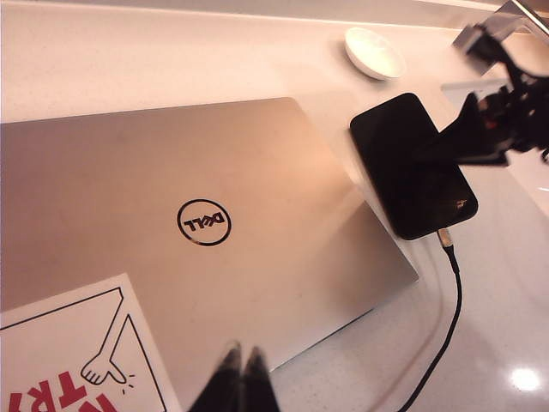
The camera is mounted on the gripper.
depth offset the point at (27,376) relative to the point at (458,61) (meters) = -0.523
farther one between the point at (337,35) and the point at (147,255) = point at (337,35)
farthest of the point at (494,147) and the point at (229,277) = point at (494,147)
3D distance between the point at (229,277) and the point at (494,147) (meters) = 0.248
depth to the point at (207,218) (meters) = 0.291
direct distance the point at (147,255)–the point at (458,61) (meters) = 0.689
